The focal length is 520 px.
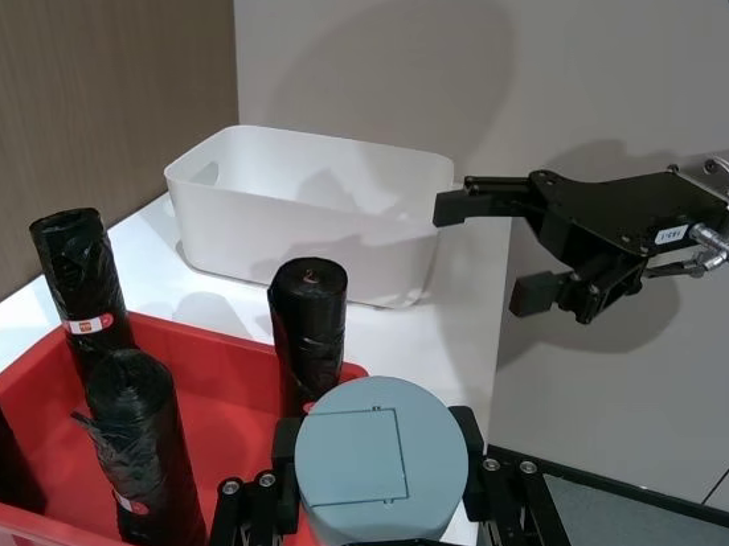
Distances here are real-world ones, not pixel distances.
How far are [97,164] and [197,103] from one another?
0.772 ft

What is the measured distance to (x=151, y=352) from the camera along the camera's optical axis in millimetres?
422

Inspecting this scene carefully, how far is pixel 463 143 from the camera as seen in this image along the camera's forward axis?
2.750 ft

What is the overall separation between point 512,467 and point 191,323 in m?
0.433

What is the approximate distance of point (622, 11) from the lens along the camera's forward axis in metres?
0.688

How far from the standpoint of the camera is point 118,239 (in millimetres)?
645

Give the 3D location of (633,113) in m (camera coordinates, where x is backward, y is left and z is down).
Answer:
(-0.744, -0.384, -0.229)

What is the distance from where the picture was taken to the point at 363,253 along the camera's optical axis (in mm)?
516

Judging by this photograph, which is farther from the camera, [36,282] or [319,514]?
[36,282]

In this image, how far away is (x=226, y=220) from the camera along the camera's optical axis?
53.3 centimetres

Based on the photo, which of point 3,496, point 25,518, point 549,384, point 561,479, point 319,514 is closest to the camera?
point 319,514

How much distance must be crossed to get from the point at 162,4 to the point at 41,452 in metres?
0.573

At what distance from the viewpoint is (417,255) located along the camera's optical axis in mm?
507

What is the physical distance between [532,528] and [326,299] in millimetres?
182

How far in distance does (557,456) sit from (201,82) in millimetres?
981

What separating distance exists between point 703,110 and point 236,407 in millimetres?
724

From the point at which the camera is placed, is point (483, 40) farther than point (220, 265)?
Yes

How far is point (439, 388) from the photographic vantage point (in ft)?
1.523

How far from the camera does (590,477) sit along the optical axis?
1.080 meters

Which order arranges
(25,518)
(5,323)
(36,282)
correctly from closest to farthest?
1. (25,518)
2. (5,323)
3. (36,282)

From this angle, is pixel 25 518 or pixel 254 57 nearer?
pixel 25 518

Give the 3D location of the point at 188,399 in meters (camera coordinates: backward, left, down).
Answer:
(-0.428, 0.145, 0.105)

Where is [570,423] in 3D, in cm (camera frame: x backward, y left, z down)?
(-103.4, -40.5, 29.6)
